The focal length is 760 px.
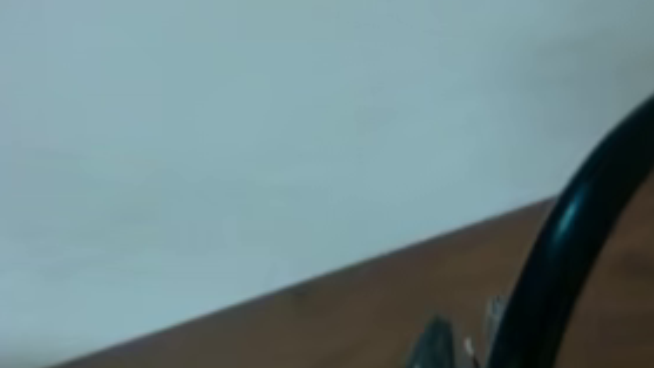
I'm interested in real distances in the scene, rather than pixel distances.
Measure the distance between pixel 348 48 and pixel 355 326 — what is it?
9.51 inches

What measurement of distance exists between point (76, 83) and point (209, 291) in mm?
239

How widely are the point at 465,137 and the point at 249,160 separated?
0.480ft

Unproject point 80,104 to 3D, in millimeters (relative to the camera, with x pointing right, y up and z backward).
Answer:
(-142, 49, -476)

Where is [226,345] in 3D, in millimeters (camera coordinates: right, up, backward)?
(-77, -128, -649)

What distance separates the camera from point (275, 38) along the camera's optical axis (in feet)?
1.453

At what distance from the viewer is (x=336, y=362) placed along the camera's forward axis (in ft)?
1.943

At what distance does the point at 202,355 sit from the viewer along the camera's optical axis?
0.653 metres

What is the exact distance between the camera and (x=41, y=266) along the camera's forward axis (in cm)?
60.3

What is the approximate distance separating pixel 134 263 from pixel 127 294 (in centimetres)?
4.2

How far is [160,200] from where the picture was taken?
0.550 m

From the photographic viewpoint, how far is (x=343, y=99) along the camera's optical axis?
0.484 m

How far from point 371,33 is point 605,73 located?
162 mm

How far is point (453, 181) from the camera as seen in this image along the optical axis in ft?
1.820

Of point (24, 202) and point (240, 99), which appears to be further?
point (24, 202)

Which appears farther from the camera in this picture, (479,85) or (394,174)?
(394,174)

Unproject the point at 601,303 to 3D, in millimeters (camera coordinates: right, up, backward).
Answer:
(192, -84, -517)

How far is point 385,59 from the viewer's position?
18.09 inches

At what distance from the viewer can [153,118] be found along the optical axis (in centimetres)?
48.8

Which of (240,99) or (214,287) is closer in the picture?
(240,99)

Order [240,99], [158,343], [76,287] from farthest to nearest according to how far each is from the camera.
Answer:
[158,343], [76,287], [240,99]

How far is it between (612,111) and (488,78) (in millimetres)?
102

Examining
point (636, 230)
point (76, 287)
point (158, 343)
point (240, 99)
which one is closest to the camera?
point (240, 99)
